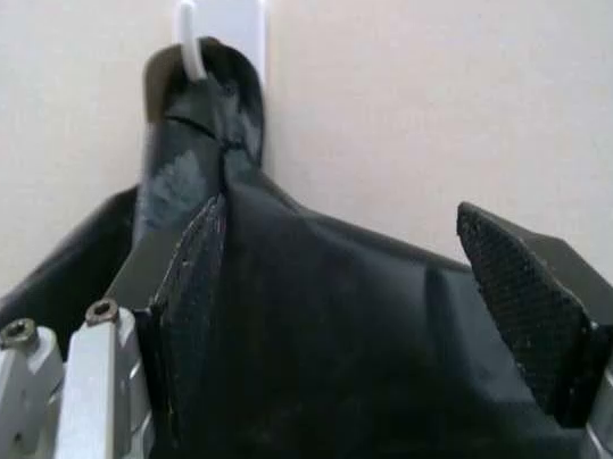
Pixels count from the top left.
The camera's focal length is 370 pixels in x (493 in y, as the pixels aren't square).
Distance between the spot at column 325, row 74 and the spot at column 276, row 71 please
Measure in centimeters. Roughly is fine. approx 3 cm
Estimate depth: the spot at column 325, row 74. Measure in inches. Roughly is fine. Somewhere near 8 in.
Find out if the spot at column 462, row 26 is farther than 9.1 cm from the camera yes
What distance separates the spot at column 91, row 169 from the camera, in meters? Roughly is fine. 0.20 m or so.
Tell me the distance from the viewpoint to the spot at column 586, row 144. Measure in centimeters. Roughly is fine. Its depth is about 17 cm.
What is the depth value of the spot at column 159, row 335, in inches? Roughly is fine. 3 in.
